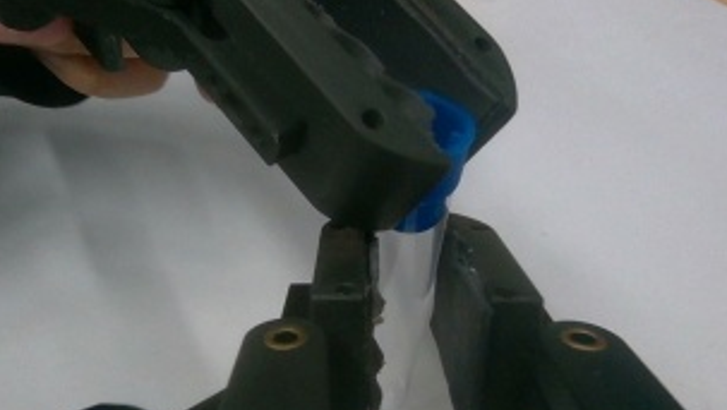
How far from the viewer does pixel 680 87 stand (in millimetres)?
313

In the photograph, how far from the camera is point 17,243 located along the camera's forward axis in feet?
0.81

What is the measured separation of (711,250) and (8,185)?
0.35 meters

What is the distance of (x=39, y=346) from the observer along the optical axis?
0.21 metres

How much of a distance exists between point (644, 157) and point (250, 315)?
0.22 metres

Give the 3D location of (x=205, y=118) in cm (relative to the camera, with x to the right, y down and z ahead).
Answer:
(-9.2, -5.0, 30.2)

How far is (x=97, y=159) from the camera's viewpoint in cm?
28.3

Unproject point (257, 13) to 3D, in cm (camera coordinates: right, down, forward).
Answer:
(-2.3, -4.2, 11.4)

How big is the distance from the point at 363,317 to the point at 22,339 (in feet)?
0.68

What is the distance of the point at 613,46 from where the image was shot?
33.8 centimetres

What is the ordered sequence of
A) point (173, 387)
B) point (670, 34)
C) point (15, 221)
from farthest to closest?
point (670, 34) → point (15, 221) → point (173, 387)

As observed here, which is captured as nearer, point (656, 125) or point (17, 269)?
point (17, 269)

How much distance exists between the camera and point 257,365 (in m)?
0.06

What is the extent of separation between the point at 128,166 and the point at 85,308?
85 mm

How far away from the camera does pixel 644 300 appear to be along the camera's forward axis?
0.738ft

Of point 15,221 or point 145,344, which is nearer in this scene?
point 145,344

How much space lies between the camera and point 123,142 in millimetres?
291
